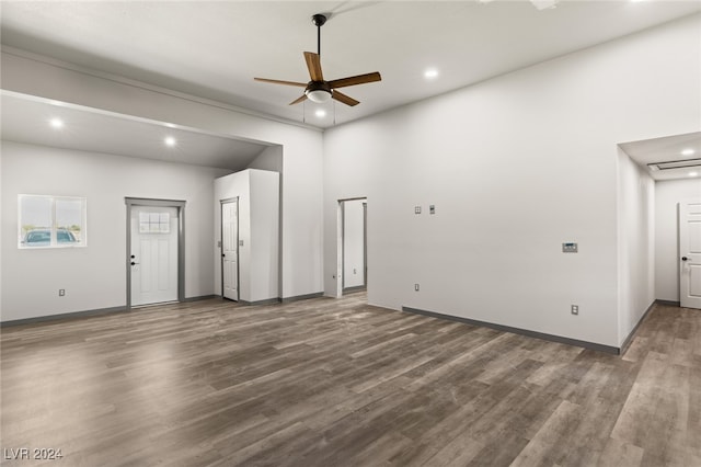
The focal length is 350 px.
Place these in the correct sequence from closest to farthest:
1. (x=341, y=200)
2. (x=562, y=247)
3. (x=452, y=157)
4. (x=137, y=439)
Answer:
(x=137, y=439) → (x=562, y=247) → (x=452, y=157) → (x=341, y=200)

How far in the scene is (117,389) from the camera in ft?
10.8

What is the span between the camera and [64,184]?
617 centimetres

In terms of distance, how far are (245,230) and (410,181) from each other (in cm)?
338

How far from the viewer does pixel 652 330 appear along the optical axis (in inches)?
200

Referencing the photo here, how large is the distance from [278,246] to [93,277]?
3.37m

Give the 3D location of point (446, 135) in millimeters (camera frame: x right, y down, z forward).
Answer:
(1584, -1620, 5824)

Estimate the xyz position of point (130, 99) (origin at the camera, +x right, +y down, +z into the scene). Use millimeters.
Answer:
(-3281, -2004, 5266)

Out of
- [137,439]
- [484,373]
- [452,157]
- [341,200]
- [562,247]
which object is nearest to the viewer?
[137,439]

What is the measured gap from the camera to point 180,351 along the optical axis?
4.36m

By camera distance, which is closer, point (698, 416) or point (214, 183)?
point (698, 416)

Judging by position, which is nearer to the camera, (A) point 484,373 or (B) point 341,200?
(A) point 484,373

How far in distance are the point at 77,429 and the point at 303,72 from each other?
187 inches

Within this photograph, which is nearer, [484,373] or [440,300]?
[484,373]

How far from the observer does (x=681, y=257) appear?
6562 millimetres

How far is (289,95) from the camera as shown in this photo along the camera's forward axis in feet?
19.6

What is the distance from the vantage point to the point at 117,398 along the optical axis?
123 inches

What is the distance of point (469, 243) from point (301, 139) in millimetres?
4213

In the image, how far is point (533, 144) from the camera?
15.8 ft

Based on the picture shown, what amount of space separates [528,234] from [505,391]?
2.45 meters

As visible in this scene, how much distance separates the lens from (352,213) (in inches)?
336

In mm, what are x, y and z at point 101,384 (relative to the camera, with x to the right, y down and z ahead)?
(-2416, 1460, 3418)

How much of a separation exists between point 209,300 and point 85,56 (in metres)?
4.93
